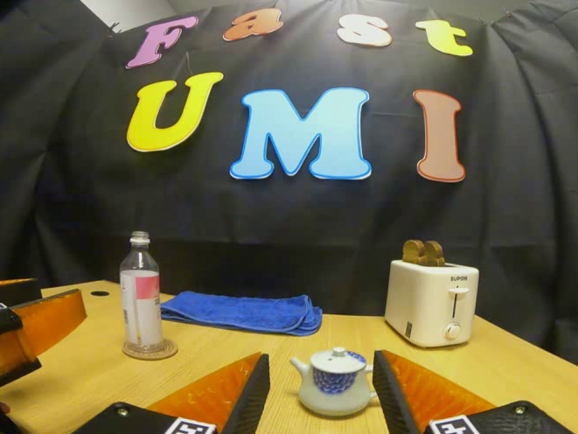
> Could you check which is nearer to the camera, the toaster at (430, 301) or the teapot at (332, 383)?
The teapot.
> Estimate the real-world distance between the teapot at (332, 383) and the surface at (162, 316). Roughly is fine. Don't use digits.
Seventeen inches.
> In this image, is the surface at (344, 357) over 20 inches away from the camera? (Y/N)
N.
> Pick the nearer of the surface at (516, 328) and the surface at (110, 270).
The surface at (516, 328).
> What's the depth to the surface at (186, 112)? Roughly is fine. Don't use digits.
Twenty-nine inches.
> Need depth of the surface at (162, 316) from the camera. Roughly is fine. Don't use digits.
Twenty inches.
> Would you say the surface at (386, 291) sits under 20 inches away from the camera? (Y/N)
N.
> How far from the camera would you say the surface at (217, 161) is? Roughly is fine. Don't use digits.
Twenty-eight inches.
